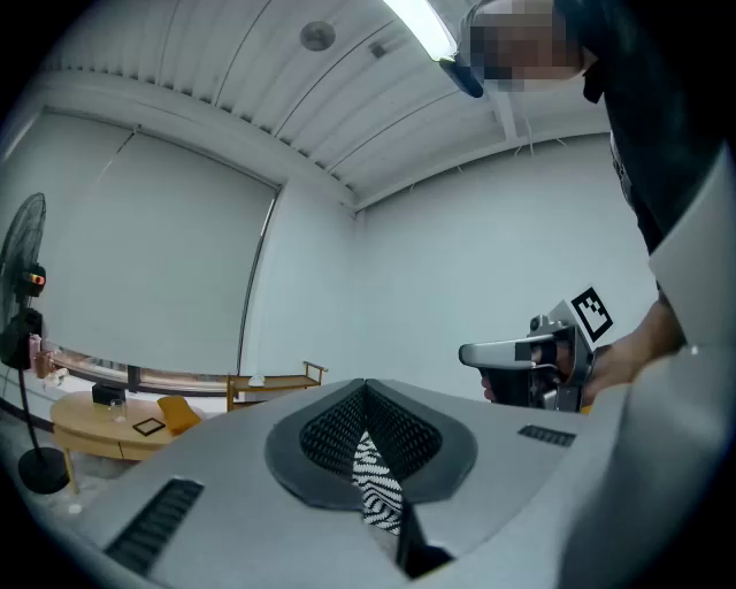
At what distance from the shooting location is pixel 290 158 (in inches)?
55.25

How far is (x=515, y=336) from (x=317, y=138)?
243.8 centimetres

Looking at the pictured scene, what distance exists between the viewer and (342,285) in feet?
6.316

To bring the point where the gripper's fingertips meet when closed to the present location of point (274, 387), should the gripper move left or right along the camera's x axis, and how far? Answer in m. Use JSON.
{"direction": "left", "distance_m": 0.611}

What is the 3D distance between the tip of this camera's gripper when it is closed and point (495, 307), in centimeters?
134.8

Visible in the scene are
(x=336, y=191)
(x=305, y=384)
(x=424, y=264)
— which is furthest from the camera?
(x=336, y=191)

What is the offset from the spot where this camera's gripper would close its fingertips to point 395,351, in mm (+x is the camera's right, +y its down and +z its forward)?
(253, 462, 1413)

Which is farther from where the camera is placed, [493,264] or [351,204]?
[351,204]

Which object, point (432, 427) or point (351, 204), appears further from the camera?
point (351, 204)

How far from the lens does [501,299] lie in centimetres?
106.8

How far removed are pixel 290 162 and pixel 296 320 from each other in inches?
61.34

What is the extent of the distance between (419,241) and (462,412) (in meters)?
1.709

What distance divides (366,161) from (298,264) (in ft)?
4.413

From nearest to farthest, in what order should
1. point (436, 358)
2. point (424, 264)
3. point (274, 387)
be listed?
point (274, 387) < point (436, 358) < point (424, 264)

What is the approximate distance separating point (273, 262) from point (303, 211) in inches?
25.80

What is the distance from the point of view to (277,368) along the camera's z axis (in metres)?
1.298

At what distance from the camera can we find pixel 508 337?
990 mm

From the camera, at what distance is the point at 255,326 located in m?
1.215

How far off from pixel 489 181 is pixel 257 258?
224.6 centimetres

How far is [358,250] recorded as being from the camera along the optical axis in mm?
2082

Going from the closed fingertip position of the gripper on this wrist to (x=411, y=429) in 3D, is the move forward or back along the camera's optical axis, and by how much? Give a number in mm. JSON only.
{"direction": "back", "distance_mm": 42}

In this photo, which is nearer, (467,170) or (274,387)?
(274,387)

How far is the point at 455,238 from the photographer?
1372 millimetres

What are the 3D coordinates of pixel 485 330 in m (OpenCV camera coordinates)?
(0.867, 0.261, 1.103)

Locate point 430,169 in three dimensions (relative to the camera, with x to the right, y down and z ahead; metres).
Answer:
(0.660, -1.287, 1.496)

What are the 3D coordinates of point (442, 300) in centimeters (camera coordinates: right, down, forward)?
(62.5, 5.0, 136.1)

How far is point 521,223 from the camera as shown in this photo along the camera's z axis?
3.385ft
